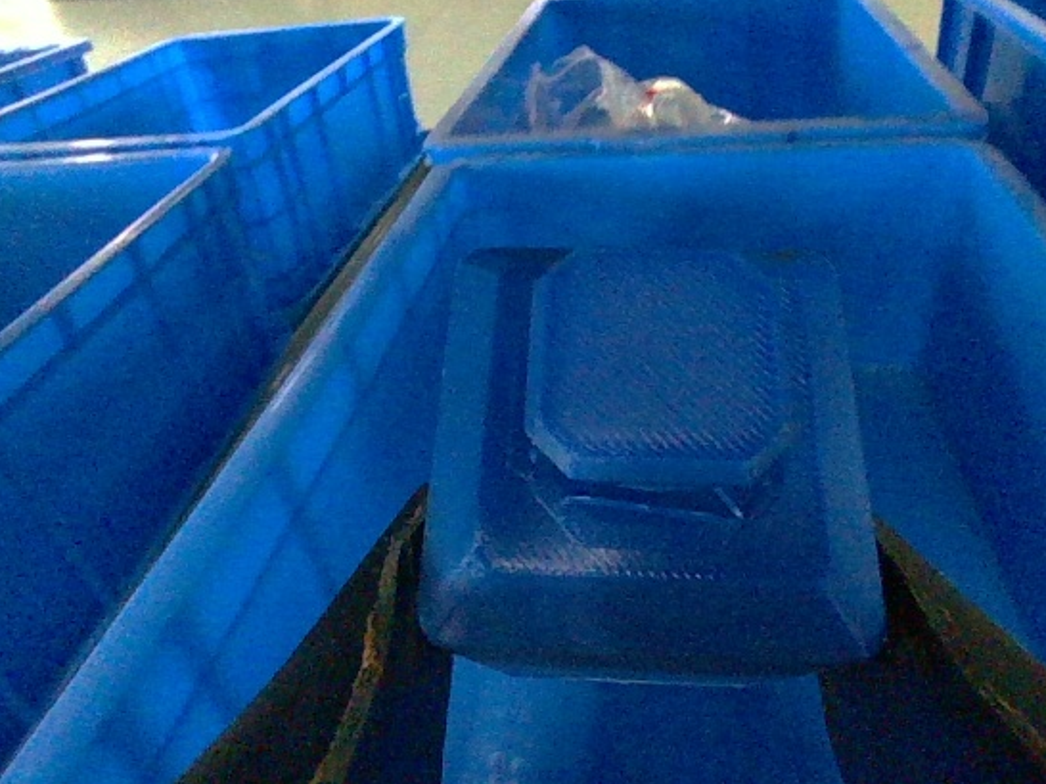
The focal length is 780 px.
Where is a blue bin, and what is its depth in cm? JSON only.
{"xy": [838, 37], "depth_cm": 80.8}
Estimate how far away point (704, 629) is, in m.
0.068
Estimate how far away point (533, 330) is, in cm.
7.8
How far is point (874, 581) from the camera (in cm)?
7.0
